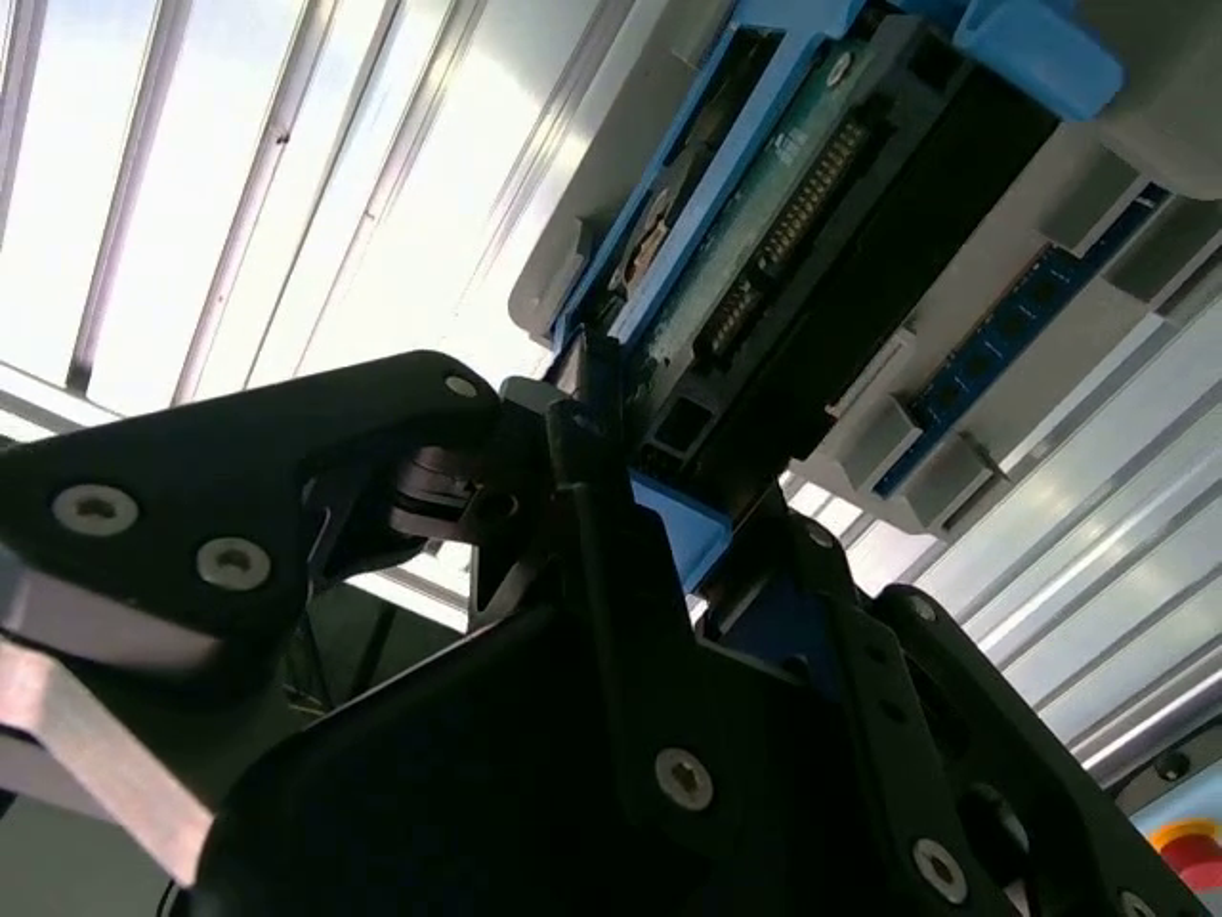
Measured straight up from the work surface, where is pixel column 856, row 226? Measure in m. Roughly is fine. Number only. 0.17
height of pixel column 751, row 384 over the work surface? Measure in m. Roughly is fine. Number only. 0.17
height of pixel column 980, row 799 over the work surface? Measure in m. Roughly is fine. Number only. 0.22
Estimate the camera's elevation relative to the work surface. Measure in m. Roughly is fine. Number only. 0.28
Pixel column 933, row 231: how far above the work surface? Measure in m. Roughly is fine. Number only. 0.17
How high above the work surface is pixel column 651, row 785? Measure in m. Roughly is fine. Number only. 0.24
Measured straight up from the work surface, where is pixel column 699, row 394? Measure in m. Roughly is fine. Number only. 0.17
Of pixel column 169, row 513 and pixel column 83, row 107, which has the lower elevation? pixel column 83, row 107
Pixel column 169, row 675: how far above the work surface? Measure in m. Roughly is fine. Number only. 0.23
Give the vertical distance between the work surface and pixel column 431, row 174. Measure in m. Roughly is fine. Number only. 0.00
